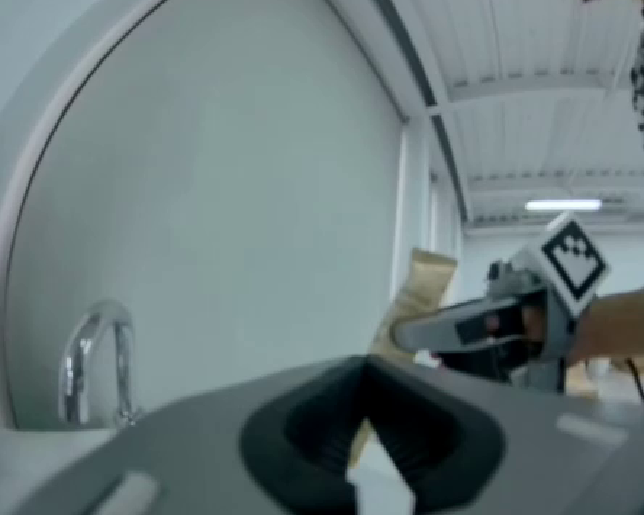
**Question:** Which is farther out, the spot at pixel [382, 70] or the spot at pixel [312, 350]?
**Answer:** spot at pixel [382, 70]

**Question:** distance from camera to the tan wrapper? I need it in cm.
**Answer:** 17.7

